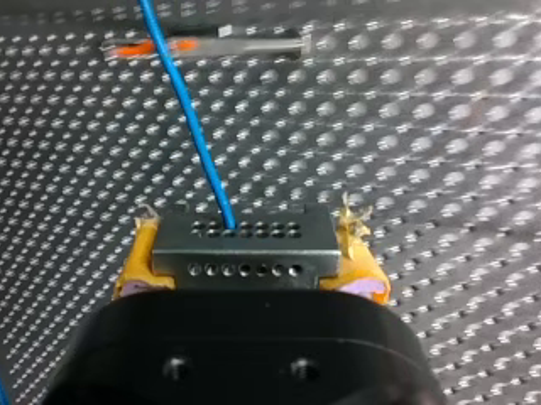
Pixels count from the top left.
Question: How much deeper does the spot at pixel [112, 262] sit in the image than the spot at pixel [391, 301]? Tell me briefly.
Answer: Around 0.104 m deeper.

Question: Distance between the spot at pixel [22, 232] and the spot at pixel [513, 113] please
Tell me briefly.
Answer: Close to 0.437 m.

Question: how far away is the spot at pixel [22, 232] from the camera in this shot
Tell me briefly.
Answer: 0.494 m or so.

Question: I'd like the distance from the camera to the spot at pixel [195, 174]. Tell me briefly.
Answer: It's roughly 0.391 m from the lens.

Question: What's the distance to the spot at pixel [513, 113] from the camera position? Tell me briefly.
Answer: Close to 0.295 m.

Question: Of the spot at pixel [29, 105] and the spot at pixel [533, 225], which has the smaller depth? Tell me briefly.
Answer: The spot at pixel [533, 225] is nearer.

